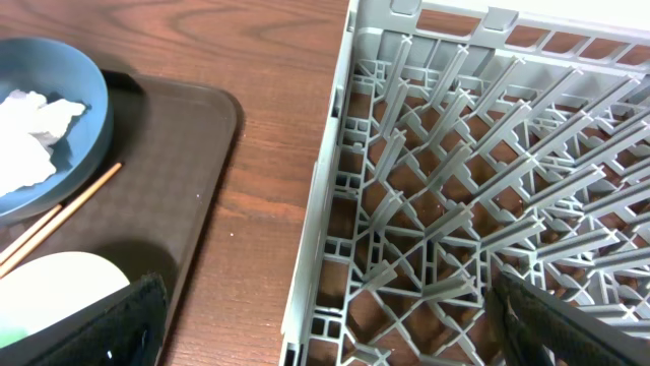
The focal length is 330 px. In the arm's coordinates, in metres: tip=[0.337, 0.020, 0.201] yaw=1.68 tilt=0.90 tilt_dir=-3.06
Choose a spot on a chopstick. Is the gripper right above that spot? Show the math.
Chopstick: at (44, 233)
Where the gripper would land: (312, 328)
Error right in the picture ≈ -0.245 m
Error up in the picture ≈ 0.077 m
Picture right, in the arm's axes = (cos(yaw), sin(yaw)) = (cos(1.68), sin(1.68)) = (-0.109, 0.994)
Picture up, in the arm's axes = (-sin(yaw), cos(yaw)) = (-0.994, -0.109)
Move = error right · picture right + error up · picture up = -0.245 · (-0.109, 0.994) + 0.077 · (-0.994, -0.109) = (-0.050, -0.252) m
Goal = tip + move = (0.337, 0.020) + (-0.050, -0.252) = (0.287, -0.232) m
Length of the move = √((-0.050)² + (-0.252)²) = 0.257 m
Lined up (within 0.02 m)? 0.257 ≥ 0.02, so no
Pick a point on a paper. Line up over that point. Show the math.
Paper: at (35, 121)
Where the gripper would land: (312, 328)
Error right in the picture ≈ -0.276 m
Error up in the picture ≈ 0.181 m
Picture right, in the arm's axes = (cos(yaw), sin(yaw)) = (cos(1.68), sin(1.68)) = (-0.109, 0.994)
Picture up, in the arm's axes = (-sin(yaw), cos(yaw)) = (-0.994, -0.109)
Move = error right · picture right + error up · picture up = -0.276 · (-0.109, 0.994) + 0.181 · (-0.994, -0.109) = (-0.150, -0.294) m
Goal = tip + move = (0.337, 0.020) + (-0.150, -0.294) = (0.187, -0.274) m
Length of the move = √((-0.150)² + (-0.294)²) = 0.330 m
Lined up to begin with (within 0.02 m)? 0.330 ≥ 0.02, so no
